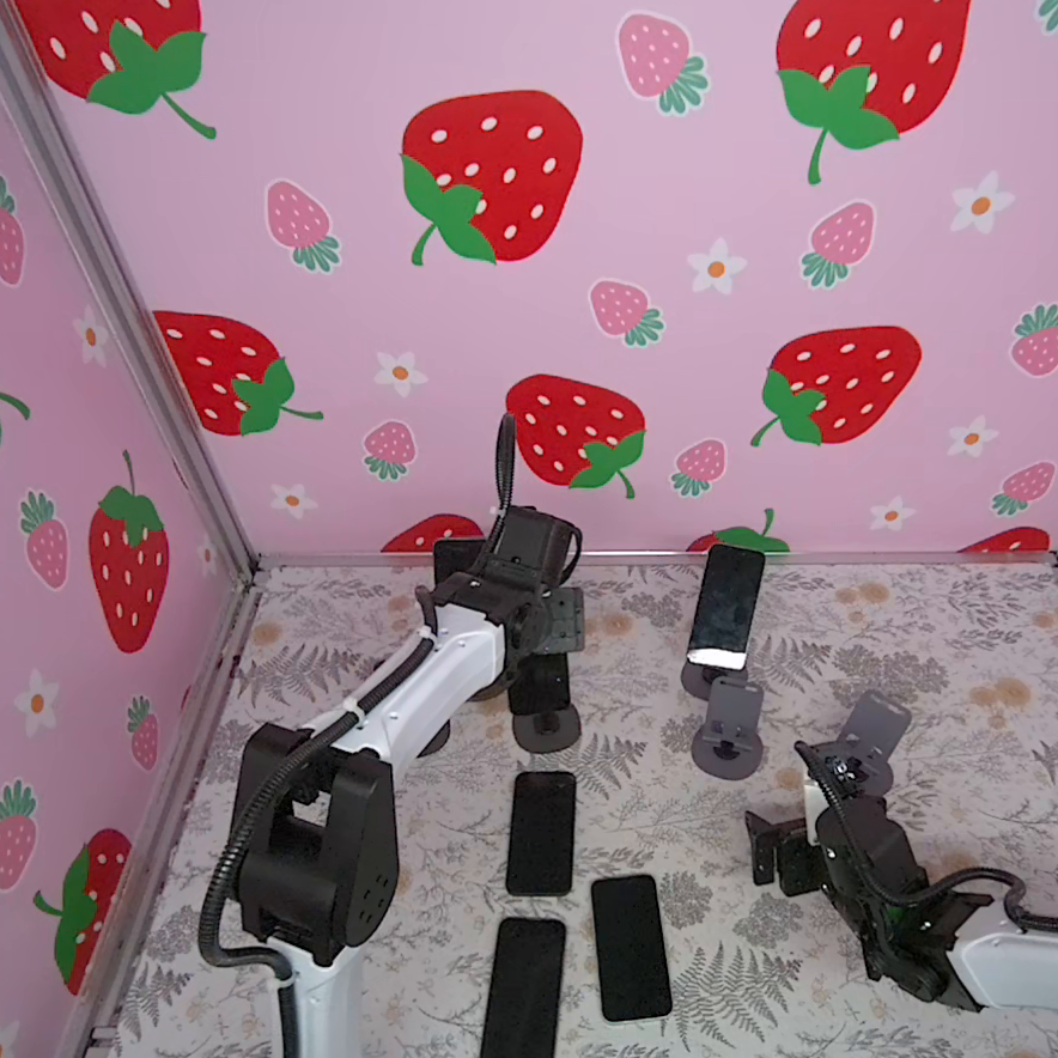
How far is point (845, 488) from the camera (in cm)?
117.8
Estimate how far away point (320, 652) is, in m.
1.131
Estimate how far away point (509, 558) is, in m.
0.757
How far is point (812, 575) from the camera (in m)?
1.227
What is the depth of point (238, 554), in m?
1.232
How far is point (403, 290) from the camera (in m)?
0.964
